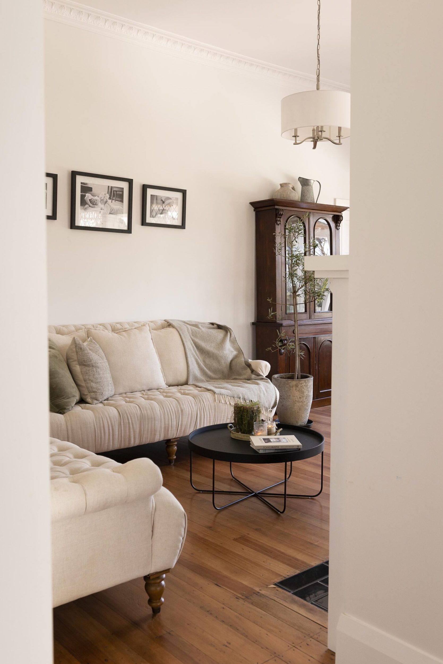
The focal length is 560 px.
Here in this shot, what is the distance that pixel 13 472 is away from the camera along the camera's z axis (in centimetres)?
38

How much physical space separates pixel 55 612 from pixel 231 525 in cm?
104

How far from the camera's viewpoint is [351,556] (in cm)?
164

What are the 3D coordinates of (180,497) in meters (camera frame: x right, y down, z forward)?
(-0.24, 0.97, 3.25)

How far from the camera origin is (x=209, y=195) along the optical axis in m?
5.27

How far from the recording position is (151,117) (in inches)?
190

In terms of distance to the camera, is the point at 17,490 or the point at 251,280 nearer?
the point at 17,490

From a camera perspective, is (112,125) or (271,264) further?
(271,264)

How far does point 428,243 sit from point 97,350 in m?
2.94

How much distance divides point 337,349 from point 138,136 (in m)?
3.61

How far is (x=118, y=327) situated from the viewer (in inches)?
177

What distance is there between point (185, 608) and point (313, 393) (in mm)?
3810

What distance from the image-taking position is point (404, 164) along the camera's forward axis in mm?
1459

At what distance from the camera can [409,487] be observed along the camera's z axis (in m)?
1.49

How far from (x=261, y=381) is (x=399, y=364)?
3.11 meters

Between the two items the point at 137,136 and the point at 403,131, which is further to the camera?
the point at 137,136

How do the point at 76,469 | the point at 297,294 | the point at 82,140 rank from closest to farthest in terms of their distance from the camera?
the point at 76,469
the point at 82,140
the point at 297,294

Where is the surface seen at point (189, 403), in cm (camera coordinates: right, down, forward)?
(-23, 50, 391)

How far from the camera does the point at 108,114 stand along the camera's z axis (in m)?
4.57

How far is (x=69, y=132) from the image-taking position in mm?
4352

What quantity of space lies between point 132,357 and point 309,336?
2.09m

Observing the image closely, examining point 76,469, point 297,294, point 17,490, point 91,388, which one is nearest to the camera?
point 17,490

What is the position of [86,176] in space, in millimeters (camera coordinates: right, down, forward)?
(-1082, -1242, 4441)
